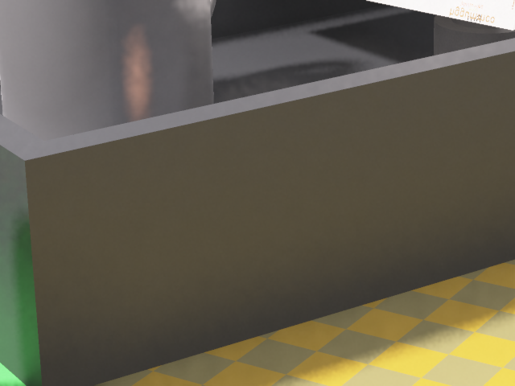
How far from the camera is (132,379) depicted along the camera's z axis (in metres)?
0.53

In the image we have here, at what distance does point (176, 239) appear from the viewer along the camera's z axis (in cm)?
52.3

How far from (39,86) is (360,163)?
0.610ft

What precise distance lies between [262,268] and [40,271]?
0.08 meters

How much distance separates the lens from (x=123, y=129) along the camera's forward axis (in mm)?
510

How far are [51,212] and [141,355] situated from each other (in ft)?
0.19

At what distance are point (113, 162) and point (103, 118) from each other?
7.43 inches

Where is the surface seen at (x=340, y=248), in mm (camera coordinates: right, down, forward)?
(27, 18, 559)

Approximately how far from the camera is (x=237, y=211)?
20.96 inches

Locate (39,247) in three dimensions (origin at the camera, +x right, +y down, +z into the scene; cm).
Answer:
(-6.2, 1.5, 49.8)

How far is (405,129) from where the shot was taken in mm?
559

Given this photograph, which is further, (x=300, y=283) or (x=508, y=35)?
(x=508, y=35)

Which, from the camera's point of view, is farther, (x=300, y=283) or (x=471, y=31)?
(x=471, y=31)

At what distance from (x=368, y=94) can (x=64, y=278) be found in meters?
0.11

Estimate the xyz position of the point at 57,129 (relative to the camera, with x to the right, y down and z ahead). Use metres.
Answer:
(-0.079, -0.025, 0.695)

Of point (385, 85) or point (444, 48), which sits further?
point (444, 48)

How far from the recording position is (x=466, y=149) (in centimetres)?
57.5

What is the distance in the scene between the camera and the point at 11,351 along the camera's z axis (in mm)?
528

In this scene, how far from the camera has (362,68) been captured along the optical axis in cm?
80.4

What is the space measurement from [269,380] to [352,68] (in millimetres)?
305

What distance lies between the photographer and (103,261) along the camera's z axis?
512mm
